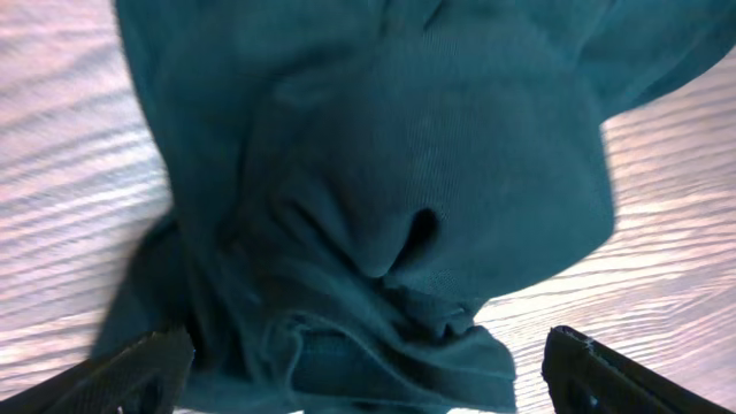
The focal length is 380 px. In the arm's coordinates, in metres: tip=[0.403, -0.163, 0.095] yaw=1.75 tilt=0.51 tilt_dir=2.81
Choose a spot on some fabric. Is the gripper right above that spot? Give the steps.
Fabric: pixel (311, 265)
Going straight down, the gripper lands at: (329, 289)
Offset right in the image ≈ -0.007 m
Offset up in the image ≈ 0.010 m
Image right, in the arm's axes = (cos(yaw), sin(yaw)) = (cos(1.75), sin(1.75)) = (-0.178, 0.984)
Image up, in the arm's axes = (-sin(yaw), cos(yaw)) = (-0.984, -0.178)
Move = offset right × image right + offset up × image up = -0.007 × (-0.178, 0.984) + 0.010 × (-0.984, -0.178) = (-0.009, -0.009) m
Goal = tip + move = (0.403, -0.163) + (-0.009, -0.009) = (0.394, -0.172) m
Distance to move = √((-0.009)² + (-0.009)²) = 0.013 m
Lined up (within 0.02 m)? 0.013 < 0.02, so yes
